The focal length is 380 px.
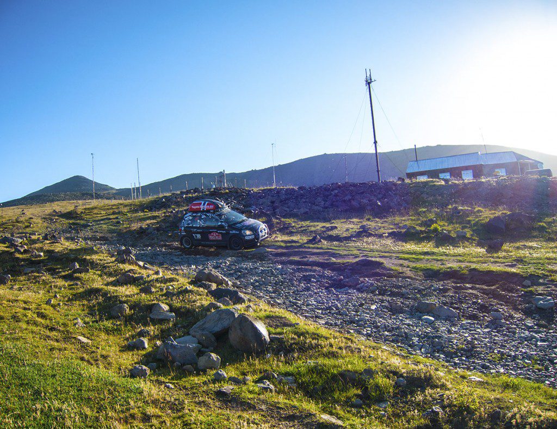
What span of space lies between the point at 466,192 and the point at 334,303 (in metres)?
23.5

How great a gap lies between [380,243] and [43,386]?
16.6 m

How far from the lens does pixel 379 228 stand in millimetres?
23484

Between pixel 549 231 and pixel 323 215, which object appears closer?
pixel 549 231

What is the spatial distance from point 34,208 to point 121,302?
58310mm

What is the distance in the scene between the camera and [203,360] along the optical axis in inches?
263

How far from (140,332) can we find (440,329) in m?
6.85

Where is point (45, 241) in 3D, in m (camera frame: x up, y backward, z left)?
(-1.49, -21.05, 12.96)

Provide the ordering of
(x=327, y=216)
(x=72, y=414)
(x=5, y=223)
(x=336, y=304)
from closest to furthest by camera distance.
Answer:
(x=72, y=414) < (x=336, y=304) < (x=327, y=216) < (x=5, y=223)

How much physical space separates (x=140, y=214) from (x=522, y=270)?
33000mm

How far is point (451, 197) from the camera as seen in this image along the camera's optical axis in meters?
30.1

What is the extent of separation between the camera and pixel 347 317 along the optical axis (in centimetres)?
994

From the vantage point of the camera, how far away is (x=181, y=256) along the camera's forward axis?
20234 mm

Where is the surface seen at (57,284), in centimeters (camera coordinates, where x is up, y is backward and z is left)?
(-220, -1185, 694)

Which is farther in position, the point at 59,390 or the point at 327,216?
the point at 327,216

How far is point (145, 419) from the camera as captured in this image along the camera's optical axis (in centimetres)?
490

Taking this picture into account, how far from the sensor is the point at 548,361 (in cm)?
714

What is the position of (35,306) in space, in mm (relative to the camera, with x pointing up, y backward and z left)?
(-2301, -9398, 6044)

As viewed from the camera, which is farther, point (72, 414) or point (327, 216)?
point (327, 216)

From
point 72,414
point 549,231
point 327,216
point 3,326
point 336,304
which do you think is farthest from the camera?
point 327,216

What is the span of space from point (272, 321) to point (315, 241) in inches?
497

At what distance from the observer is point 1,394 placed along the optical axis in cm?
526

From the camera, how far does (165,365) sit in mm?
6832
